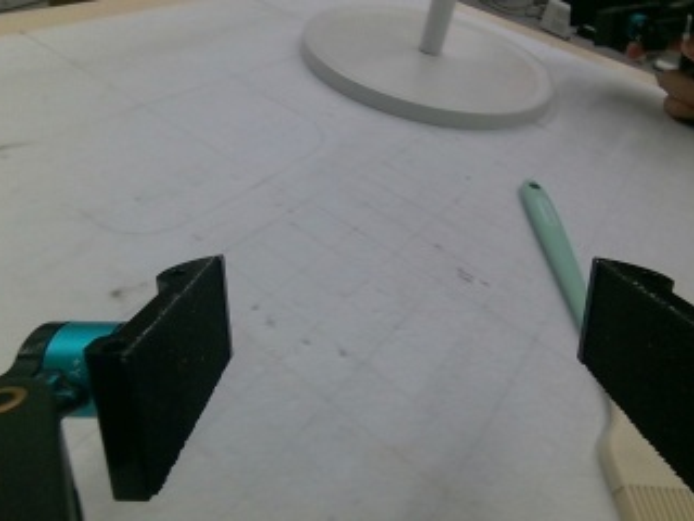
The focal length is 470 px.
Need depth of the brush handle at (556, 250) from the camera. [centimetres] Roughly is fine. 23 cm, roughly.
Judging by depth only, is the surface at (16, 172) nearer to the viewer than the surface at (482, 407)? no
How much distance separates the camera from the surface at (194, 485) in centimetres? Roughly is fine. About 13 cm from the camera.
For the log: distance between the brush handle at (556, 250) and the surface at (16, 172) in centimetres? Roughly is fine. Approximately 26 cm.
Depth reading at the surface at (382, 289) in centimetres? Roughly is fine. It's about 20 cm away.
Which object has the greater depth, the surface at (3, 224) or the surface at (20, 300)? Probably the surface at (3, 224).
